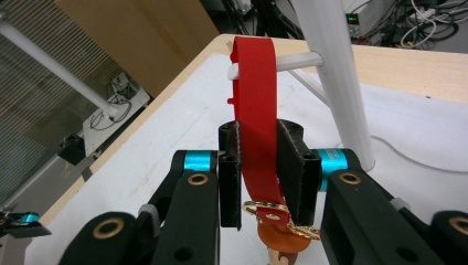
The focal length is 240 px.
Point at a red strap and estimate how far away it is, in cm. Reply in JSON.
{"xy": [254, 99], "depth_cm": 9.6}
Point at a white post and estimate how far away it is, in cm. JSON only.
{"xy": [320, 13], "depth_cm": 10.7}
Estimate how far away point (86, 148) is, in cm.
185.5
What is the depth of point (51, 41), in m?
1.920
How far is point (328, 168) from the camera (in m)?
0.079
